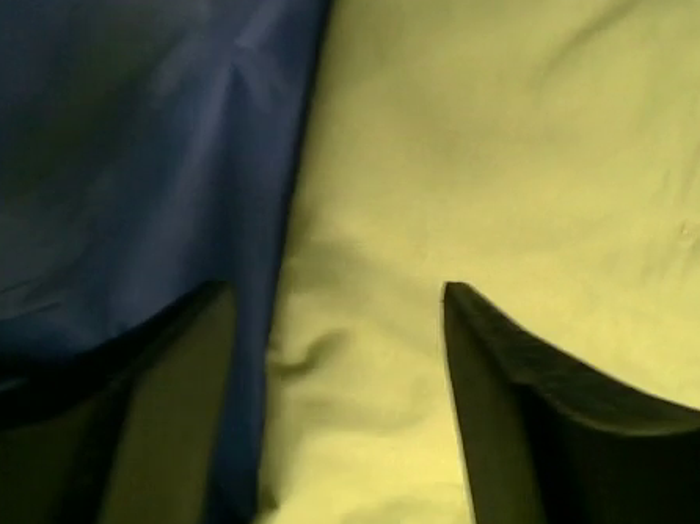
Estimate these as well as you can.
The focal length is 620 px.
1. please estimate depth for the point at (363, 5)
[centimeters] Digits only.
19.6
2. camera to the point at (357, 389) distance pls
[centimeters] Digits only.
22.3
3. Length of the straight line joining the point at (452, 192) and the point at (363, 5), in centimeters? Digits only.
6.8
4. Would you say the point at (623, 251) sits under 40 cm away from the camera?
yes
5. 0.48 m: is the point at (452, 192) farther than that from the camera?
no
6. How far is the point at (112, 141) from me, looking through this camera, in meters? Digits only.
0.183
